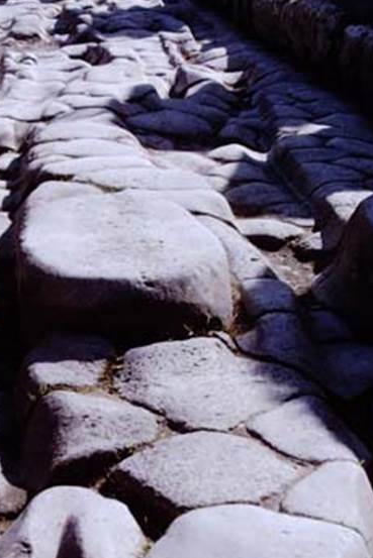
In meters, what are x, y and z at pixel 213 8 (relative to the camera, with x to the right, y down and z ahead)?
(0.21, -2.09, 10.31)

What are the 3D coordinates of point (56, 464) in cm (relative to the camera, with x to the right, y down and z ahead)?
(-27, 39, 275)

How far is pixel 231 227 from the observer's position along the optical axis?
4.25 meters

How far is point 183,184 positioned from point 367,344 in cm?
118

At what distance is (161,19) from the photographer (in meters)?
9.57

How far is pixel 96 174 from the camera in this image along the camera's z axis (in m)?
4.45

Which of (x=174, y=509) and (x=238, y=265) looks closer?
(x=174, y=509)

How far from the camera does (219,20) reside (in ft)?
31.7

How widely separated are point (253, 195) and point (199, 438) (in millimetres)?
2219

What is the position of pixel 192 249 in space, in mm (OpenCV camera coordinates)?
(16, -79, 3569)

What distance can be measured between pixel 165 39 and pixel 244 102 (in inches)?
83.2

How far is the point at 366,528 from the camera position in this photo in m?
2.49

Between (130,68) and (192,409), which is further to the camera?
(130,68)

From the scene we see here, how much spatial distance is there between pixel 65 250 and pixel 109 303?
297mm

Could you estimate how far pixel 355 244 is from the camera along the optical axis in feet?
12.1

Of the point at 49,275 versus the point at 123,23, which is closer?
the point at 49,275

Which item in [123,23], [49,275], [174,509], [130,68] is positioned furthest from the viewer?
[123,23]

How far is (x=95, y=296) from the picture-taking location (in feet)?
10.9

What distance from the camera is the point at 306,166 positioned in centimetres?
504

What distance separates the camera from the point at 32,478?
282 cm

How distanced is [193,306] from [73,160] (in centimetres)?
144

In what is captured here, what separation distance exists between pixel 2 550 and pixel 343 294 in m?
1.53

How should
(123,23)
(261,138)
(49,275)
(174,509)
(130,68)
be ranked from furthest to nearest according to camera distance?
(123,23) > (130,68) > (261,138) > (49,275) > (174,509)
